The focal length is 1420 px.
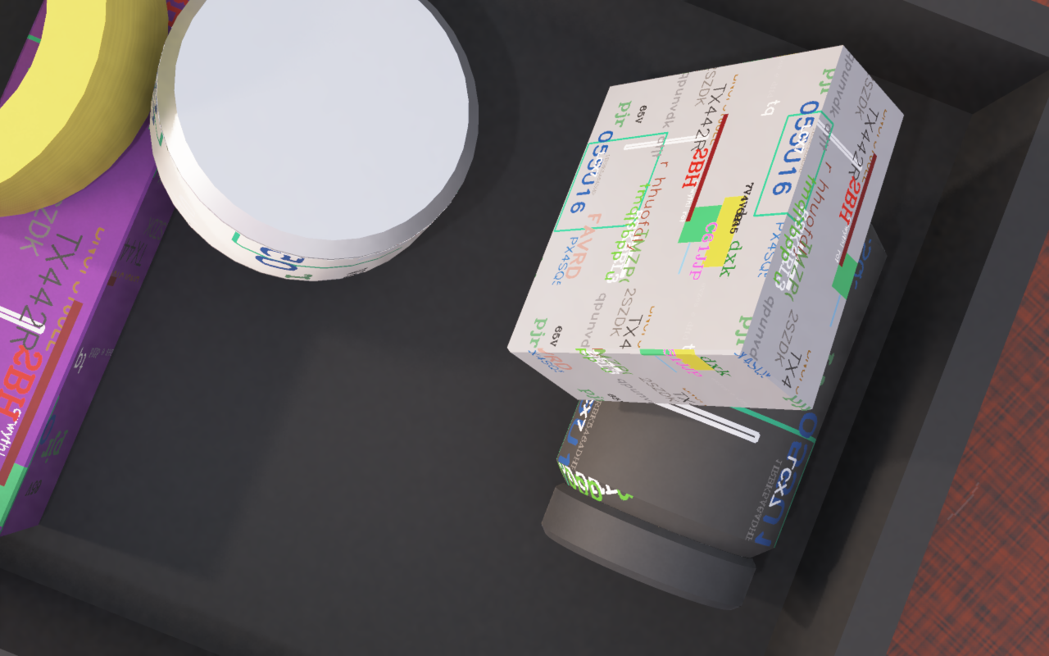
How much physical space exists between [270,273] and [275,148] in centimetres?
3.9

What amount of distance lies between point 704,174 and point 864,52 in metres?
0.109

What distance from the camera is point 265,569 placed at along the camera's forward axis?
1.408 feet

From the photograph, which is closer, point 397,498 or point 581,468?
point 581,468

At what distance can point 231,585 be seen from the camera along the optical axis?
0.429m

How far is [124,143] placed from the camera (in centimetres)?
38.9

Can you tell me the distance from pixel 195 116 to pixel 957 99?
223 mm

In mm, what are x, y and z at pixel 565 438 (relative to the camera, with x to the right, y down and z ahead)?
(11, 31, 395)

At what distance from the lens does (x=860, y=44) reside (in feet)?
1.347

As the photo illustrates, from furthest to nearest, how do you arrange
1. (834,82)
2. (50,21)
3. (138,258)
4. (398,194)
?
1. (138,258)
2. (398,194)
3. (50,21)
4. (834,82)

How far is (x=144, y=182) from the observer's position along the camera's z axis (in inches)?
15.67

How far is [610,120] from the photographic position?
370mm

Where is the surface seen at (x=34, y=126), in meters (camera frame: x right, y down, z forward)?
(-0.119, -0.049, 0.346)

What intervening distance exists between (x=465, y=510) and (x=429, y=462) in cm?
1.8

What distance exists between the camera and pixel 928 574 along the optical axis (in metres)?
0.432

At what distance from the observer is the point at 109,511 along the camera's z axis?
430 mm

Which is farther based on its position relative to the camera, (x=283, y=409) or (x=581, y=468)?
(x=283, y=409)

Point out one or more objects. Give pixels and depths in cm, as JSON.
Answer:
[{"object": "can", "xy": [312, 129], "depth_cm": 36.7}]
